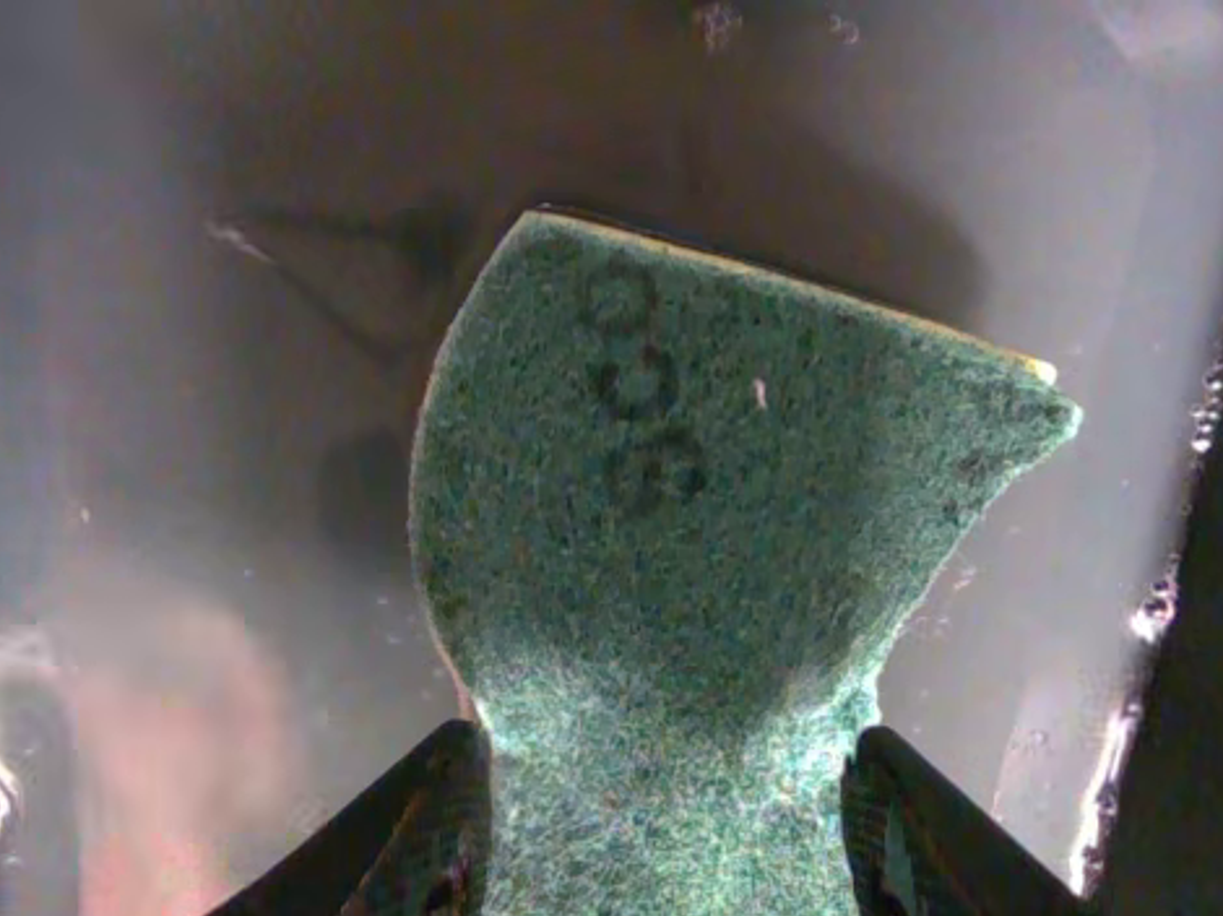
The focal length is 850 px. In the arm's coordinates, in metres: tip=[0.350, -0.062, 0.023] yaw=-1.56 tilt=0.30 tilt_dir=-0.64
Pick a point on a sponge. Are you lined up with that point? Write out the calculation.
Sponge: at (688, 545)
Spot straight below the gripper: (649, 734)
Gap right in the picture ≈ 0.005 m
Gap up in the picture ≈ 0.023 m
Picture right, in the arm's axes = (cos(yaw), sin(yaw)) = (cos(-1.56), sin(-1.56)) = (0.011, -1.000)
Picture up, in the arm's axes = (-sin(yaw), cos(yaw)) = (1.000, 0.011)
Move = gap right · picture right + gap up · picture up = 0.005 · (0.011, -1.000) + 0.023 · (1.000, 0.011) = (0.023, -0.005) m
Target = tip + move = (0.350, -0.062) + (0.023, -0.005) = (0.373, -0.067) m
Distance to move = √(0.023² + (-0.005)²) = 0.024 m
Lined up (within 0.02 m)? 0.024 ≥ 0.02, so no
